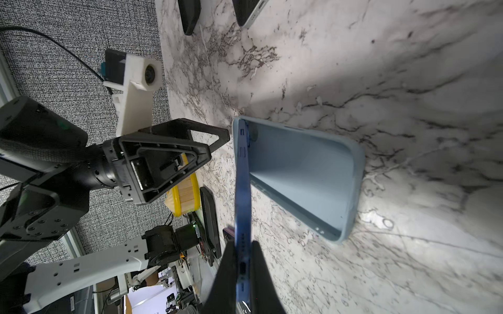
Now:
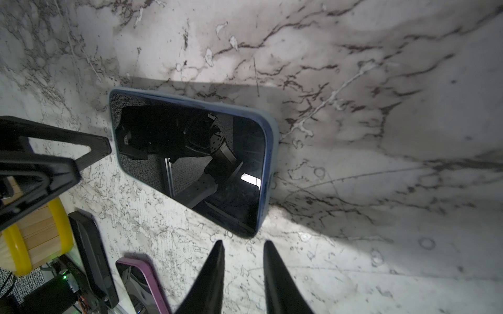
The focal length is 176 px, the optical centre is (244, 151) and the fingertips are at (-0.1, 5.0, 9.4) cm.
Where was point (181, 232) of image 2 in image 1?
[267, 227]
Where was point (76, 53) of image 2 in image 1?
[215, 90]
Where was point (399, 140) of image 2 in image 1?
[483, 222]
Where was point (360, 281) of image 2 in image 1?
out of view
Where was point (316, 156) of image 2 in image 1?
[386, 208]
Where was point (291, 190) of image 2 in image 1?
[359, 229]
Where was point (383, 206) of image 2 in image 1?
[458, 280]
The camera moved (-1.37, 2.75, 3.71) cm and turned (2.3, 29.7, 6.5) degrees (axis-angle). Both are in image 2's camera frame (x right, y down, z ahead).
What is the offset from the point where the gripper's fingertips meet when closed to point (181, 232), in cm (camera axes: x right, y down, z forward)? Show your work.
Same point in image 1: (267, 227)
Lens distortion: small, but non-square pixels can throw off triangulation
Depth by eye ≈ 16.4 cm
Right of the camera ≈ -5.8 cm
Down from the camera ≈ 7.1 cm
From the fingertips = (right, down, depth) − fingertips = (-5.8, 7.1, 16.4) − (-0.1, 5.0, 9.4) = (-5.7, 2.1, 7.0) cm
Between the fingers? no
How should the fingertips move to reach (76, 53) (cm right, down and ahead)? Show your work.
Same point in image 1: (215, 90)
Lens distortion: small
Without the rotation = (215, 90) rotated by (-2.3, -29.7, -6.5) degrees = (93, 93)
Disparity in y = 93 − 53 = 40 px
Pixels from centre = 93 − 151 = -58 px
Depth = (focal length × move down − pixels from centre × move ahead) / disparity = (176 × 2.75 − (-58) × 3.71) / 40 = (484 − (-215.18)) / 40 = 699.18 / 40 = 17.5 cm
Right of the camera ≈ -16.8 cm
Down from the camera ≈ -9.1 cm
From the fingertips = (right, down, depth) − fingertips = (-16.8, -9.1, 17.5) − (-0.1, 5.0, 9.4) = (-16.7, -14.1, 8.1) cm
Between the fingers? no
